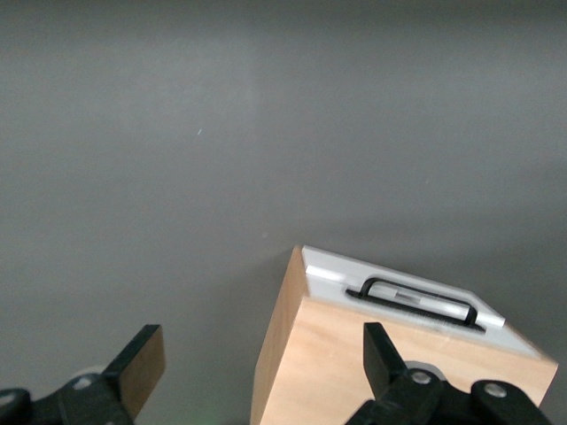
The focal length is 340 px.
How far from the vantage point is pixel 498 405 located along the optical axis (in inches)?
3.58

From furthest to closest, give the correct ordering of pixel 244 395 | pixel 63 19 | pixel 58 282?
pixel 244 395 > pixel 58 282 > pixel 63 19

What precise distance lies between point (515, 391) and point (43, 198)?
0.684m

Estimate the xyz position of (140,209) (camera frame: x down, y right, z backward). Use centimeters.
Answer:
(-1.2, -25.1, -58.8)

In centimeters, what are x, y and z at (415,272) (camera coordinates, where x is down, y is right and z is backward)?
(10.2, 23.5, -62.5)

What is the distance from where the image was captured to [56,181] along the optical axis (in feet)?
1.884

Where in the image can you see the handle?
(412, 298)

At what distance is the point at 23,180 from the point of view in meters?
0.572

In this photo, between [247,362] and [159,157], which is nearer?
[159,157]

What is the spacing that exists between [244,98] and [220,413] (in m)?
0.597

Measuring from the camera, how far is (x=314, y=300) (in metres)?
0.408

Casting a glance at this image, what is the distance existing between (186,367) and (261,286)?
0.222m

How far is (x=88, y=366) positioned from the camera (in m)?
0.648

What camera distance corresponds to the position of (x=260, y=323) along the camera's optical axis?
0.638 meters

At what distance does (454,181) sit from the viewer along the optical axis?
1.945 feet

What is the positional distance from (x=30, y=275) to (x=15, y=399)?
635 mm

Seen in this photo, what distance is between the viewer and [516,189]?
599mm

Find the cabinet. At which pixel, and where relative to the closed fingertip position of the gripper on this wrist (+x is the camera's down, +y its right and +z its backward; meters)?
(332, 363), offset (0.119, 0.067, -0.257)

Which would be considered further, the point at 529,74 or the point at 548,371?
the point at 529,74
